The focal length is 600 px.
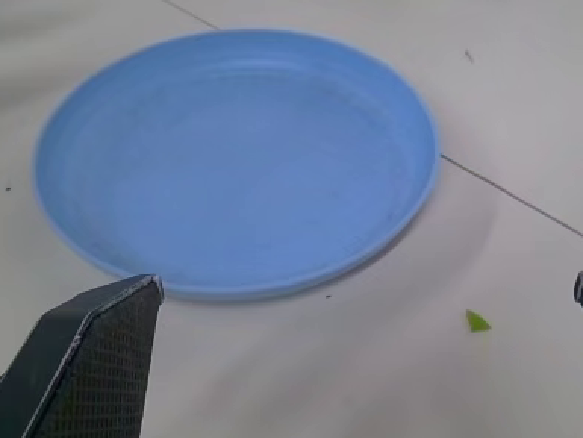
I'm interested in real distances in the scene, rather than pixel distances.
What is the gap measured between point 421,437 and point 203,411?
0.081m

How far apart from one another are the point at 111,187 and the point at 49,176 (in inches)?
1.21

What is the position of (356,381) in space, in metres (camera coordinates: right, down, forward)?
(0.025, 0.063, 0.230)

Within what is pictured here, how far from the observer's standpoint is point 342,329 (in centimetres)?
24.7

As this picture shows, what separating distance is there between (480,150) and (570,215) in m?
0.058

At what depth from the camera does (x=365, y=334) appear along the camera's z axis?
246mm

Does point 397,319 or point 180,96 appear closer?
point 397,319

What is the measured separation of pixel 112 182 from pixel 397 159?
146 mm

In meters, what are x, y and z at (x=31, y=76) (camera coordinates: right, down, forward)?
(-0.163, -0.089, 0.376)

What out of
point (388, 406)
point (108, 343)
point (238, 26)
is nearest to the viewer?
point (108, 343)

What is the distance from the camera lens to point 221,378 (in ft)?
0.754

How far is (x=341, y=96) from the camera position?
1.142 ft

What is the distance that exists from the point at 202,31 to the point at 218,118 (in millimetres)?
110

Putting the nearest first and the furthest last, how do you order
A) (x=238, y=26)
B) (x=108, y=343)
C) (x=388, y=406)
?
(x=108, y=343) → (x=388, y=406) → (x=238, y=26)

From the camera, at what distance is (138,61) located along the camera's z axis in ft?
1.159

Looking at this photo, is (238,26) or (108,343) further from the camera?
(238,26)

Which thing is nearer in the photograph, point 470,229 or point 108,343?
point 108,343

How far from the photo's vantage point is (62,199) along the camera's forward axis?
290mm

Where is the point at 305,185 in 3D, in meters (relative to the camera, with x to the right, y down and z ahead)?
(0.007, -0.017, 0.306)

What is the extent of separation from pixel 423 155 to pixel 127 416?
24.8cm

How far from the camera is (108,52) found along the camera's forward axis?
0.401 metres

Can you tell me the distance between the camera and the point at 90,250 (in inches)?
10.37

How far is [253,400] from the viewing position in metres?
0.223
